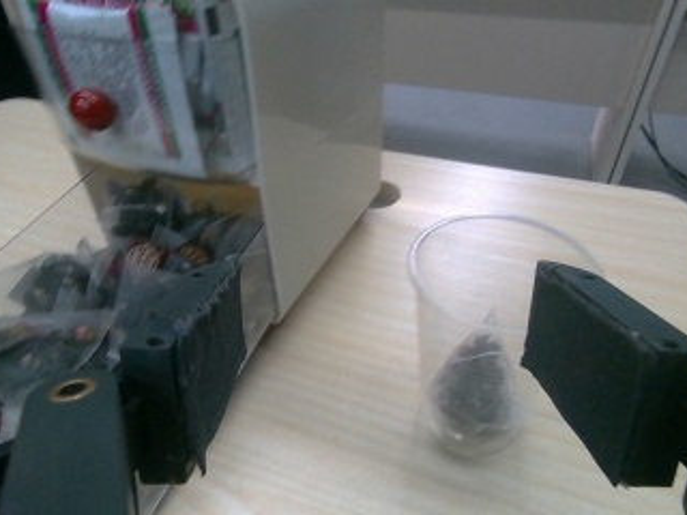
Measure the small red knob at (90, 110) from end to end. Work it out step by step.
True span ≈ 1.6 cm
Opposite edges: (78, 123), (107, 94)
Span in the image = √((107 - 78)² + (123 - 94)²) = 41 px
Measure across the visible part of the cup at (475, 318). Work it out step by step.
True span ≈ 10.9 cm
Opposite edges: (421, 424), (527, 217)
Span in the image = √((527 - 421)² + (424 - 217)²) = 233 px
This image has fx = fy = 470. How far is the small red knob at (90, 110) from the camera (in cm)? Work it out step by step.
Distance = focal length · true span / span in the image = 470 · 1.6 / 41 = 18.3 cm
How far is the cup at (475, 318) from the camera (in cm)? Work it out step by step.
Distance = focal length · true span / span in the image = 470 · 10.9 / 233 = 22.0 cm
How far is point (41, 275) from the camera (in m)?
0.23
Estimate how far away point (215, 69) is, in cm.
18.0
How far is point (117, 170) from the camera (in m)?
0.25
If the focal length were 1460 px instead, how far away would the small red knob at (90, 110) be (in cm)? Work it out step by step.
Distance = focal length · true span / span in the image = 1460 · 1.6 / 41 = 57.0 cm
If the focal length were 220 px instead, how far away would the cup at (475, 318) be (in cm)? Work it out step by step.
Distance = focal length · true span / span in the image = 220 · 10.9 / 233 = 10.3 cm
